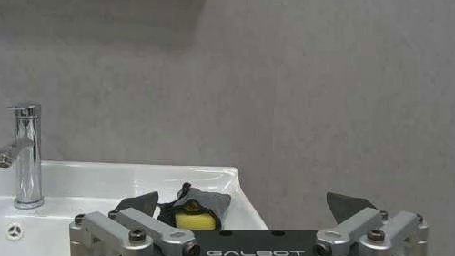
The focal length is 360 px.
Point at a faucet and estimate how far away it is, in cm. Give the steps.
Pixel: (23, 151)
Endpoints: (15, 105), (19, 208)
Apparent span = √((19 - 15)² + (208 - 105)²) = 103 px
Actual span ≈ 18.9 cm
Distance from the camera = focal length × actual span / apparent span = 360 × 18.9 / 103 = 66.1 cm
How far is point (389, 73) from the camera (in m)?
0.815
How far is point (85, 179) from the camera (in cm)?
70.4
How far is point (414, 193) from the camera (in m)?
0.854
